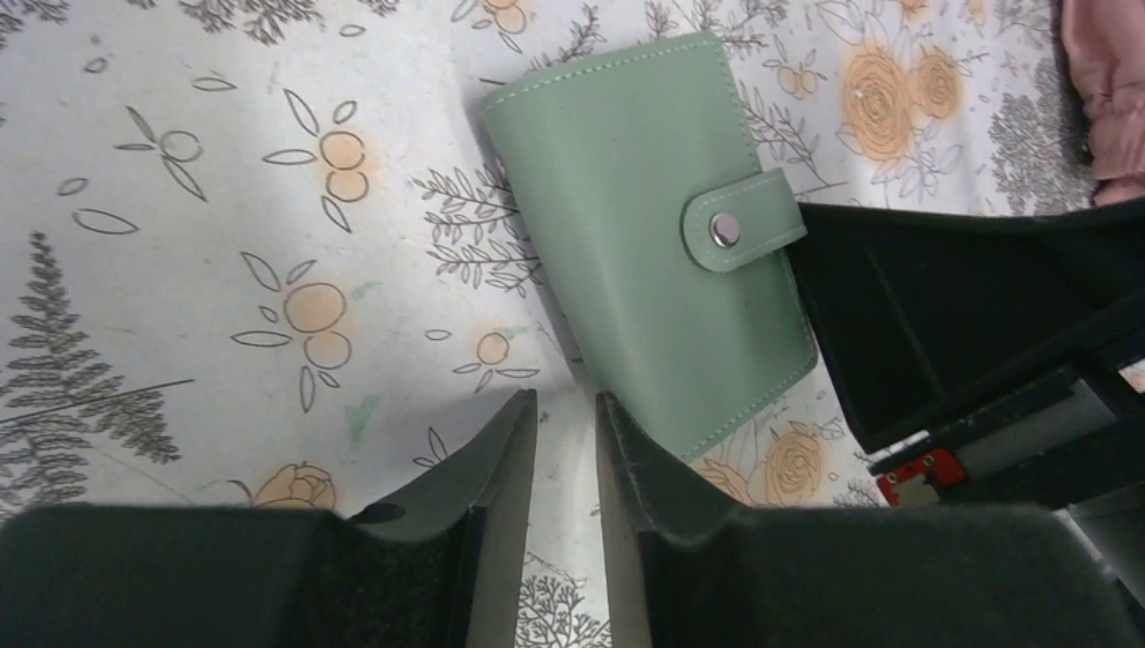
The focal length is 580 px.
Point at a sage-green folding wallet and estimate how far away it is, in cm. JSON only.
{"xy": [617, 128], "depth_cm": 14.3}
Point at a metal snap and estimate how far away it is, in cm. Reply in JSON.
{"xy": [725, 223], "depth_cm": 15.1}
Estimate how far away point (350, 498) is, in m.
0.13
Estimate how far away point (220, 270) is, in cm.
12.1
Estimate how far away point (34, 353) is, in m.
0.11
